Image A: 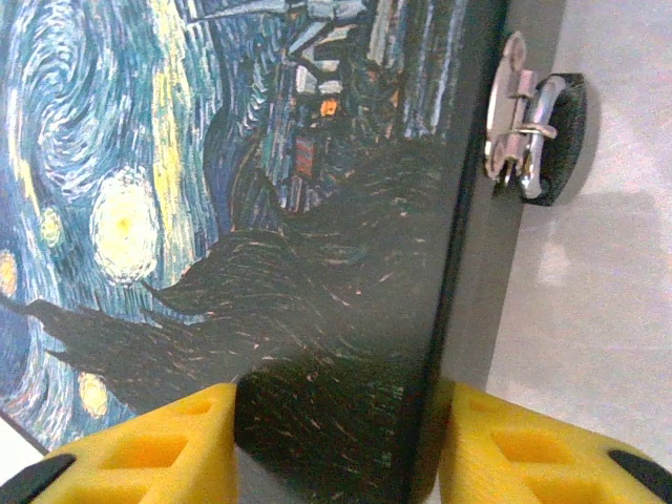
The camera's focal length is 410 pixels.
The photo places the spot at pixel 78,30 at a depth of 112 millimetres.
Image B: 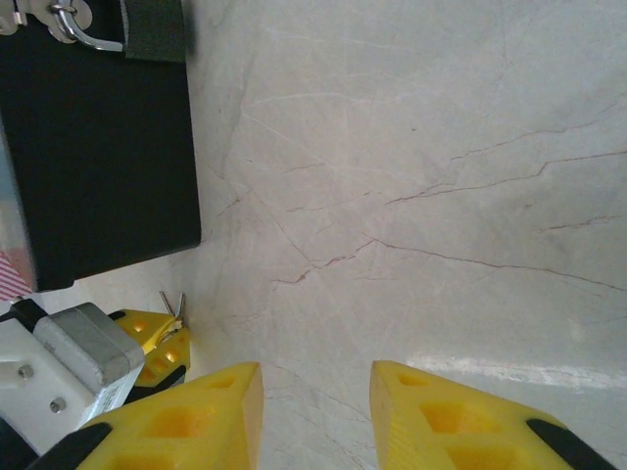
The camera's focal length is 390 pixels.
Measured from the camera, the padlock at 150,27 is 174 millimetres away.
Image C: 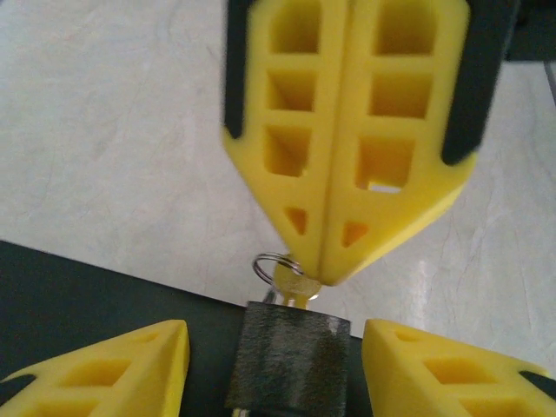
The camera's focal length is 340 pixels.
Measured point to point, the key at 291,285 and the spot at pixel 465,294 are 279 millimetres apart.
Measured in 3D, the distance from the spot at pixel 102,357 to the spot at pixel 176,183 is 262 millimetres.
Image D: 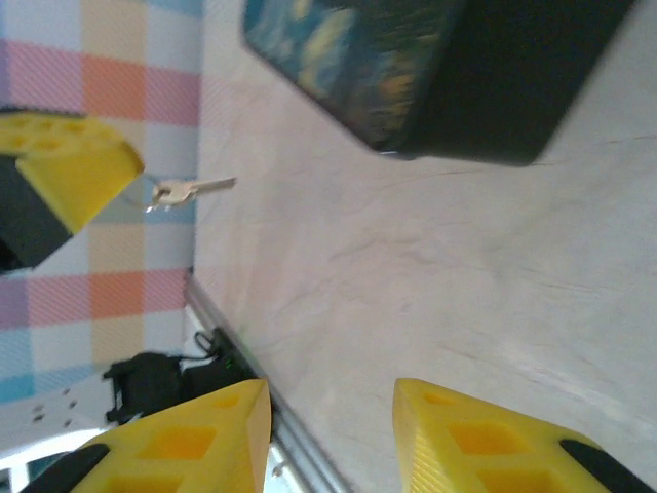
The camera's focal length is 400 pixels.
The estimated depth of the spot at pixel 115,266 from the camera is 706 millimetres.
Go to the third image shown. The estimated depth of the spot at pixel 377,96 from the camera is 67 millimetres.
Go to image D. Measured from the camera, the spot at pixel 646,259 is 148 millimetres away.
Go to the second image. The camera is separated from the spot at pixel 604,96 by 89 millimetres.
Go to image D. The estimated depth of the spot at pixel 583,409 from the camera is 168 millimetres.
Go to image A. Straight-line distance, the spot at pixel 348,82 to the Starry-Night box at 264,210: 29 millimetres.
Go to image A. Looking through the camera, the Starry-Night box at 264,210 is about 81 millimetres away.
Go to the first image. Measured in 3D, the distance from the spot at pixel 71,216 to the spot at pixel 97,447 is 82 millimetres.
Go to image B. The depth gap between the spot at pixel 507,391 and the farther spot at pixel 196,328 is 144 millimetres.
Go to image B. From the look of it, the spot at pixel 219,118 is 192 millimetres from the camera.
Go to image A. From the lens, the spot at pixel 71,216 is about 124 millimetres away.
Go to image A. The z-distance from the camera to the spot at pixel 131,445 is 70 millimetres.
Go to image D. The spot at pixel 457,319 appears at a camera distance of 223 millimetres.
